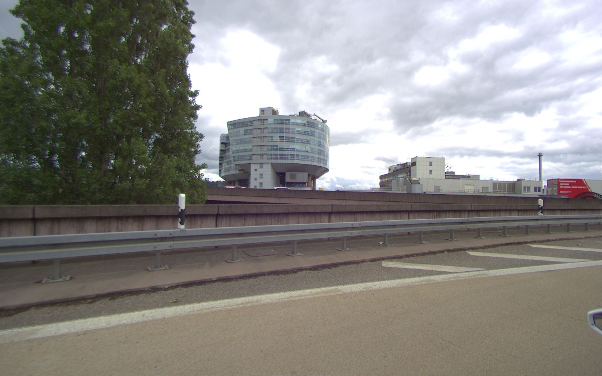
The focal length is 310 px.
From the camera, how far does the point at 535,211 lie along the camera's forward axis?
430 inches

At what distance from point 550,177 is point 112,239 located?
45.2 m

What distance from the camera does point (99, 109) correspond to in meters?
11.9

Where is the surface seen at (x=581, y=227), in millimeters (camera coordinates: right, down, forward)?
(11395, 1471, 12650)

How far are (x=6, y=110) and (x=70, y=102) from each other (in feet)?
5.48

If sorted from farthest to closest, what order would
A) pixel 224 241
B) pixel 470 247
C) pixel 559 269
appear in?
pixel 470 247 → pixel 559 269 → pixel 224 241

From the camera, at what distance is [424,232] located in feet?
33.3

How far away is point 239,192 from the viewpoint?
123 ft

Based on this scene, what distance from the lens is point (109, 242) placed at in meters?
4.55

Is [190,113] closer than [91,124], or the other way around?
[91,124]

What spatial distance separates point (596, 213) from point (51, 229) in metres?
17.6

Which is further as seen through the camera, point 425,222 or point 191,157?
point 191,157

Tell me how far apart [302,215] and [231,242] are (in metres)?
2.67

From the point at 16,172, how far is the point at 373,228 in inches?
411

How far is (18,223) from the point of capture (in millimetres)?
4944

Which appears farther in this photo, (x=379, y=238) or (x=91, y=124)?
(x=91, y=124)

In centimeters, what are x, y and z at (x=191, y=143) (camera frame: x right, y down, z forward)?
(-522, -211, 1445)

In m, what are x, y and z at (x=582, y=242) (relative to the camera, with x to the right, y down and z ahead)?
(8.48, 1.51, 9.38)

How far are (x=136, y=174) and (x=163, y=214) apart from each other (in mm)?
5649

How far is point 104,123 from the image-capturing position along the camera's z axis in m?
10.6

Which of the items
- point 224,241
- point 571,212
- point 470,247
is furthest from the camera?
point 571,212

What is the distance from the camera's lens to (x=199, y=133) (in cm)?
1485

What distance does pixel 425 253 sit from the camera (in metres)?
7.06
